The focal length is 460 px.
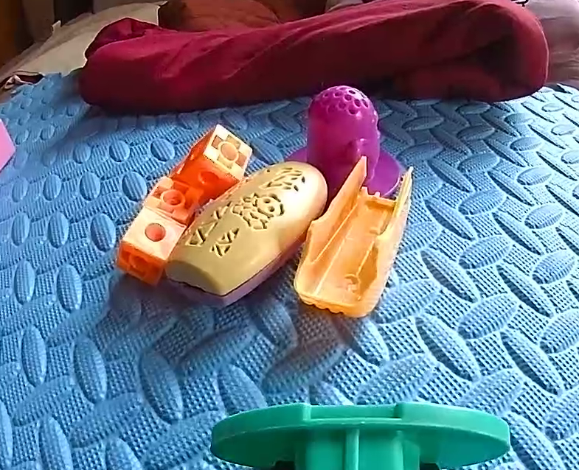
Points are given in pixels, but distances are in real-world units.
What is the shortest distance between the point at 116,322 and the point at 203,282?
0.05 meters

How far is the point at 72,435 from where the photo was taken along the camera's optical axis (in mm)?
132

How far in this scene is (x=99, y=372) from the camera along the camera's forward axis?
5.87 inches

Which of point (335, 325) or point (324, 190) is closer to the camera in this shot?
point (335, 325)

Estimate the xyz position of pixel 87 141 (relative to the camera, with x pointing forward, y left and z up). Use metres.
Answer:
(0.285, 0.137, 0.071)

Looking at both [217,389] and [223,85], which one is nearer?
[217,389]

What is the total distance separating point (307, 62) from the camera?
26.5 centimetres

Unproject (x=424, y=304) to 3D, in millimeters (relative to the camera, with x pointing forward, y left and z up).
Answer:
(159, -49, -25)

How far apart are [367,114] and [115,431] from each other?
15.7 cm

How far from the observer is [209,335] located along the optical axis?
0.16m

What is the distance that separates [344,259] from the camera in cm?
15.1

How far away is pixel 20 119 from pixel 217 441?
38.1cm

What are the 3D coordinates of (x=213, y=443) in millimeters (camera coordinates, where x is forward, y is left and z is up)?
(101, 20, -50)

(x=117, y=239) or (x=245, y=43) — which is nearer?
(x=117, y=239)

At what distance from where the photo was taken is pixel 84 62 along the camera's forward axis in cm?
58.1

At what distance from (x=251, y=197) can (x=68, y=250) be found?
102 mm

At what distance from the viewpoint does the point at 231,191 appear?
0.17 meters

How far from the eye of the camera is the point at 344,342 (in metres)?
0.15

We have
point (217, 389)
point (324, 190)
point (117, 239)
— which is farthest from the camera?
point (117, 239)

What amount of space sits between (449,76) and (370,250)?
0.16 m

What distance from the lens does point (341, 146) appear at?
0.19m

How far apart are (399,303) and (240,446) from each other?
82 millimetres

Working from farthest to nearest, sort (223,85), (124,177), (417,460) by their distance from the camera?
1. (223,85)
2. (124,177)
3. (417,460)
